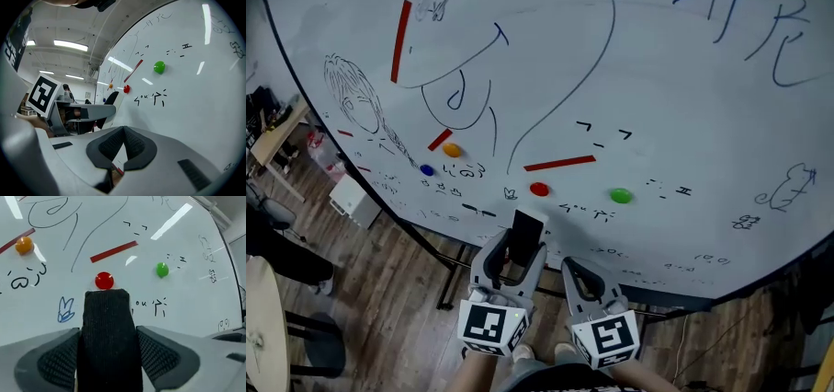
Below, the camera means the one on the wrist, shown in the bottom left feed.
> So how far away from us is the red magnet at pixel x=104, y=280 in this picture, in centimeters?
16.5 cm
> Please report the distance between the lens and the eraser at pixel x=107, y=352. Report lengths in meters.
0.105 m
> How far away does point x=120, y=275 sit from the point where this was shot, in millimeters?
187 mm
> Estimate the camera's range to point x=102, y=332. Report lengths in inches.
4.2 in
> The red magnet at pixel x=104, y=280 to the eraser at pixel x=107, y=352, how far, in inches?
3.9 in
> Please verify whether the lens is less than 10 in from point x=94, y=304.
yes
